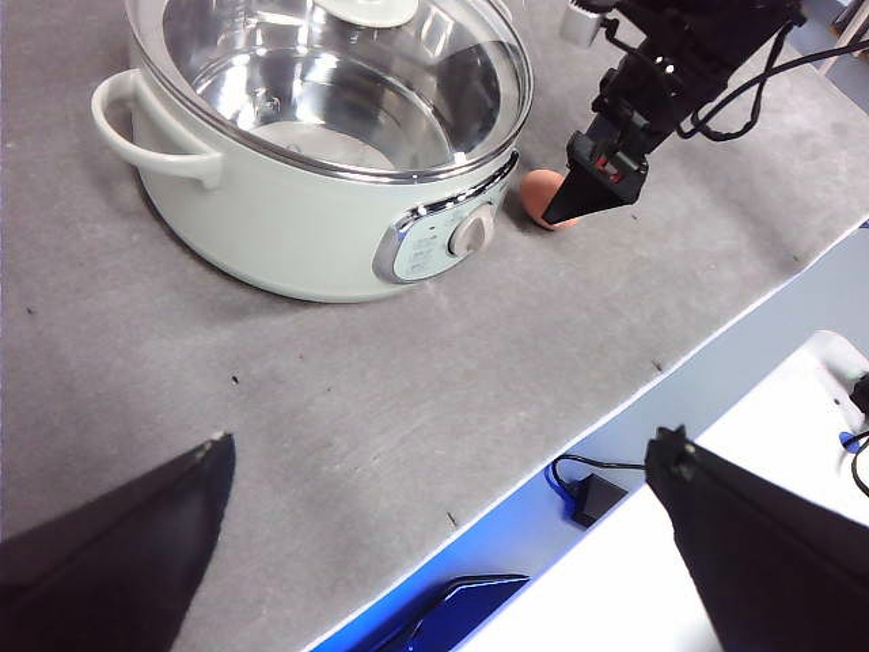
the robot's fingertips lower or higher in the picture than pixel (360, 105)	lower
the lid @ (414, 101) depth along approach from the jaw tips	40.1 centimetres
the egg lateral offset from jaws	8.2 centimetres right
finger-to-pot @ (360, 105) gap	41.4 centimetres
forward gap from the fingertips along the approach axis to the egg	42.2 centimetres
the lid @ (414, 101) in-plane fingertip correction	2.3 centimetres left and 6.8 centimetres up
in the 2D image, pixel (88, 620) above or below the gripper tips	below
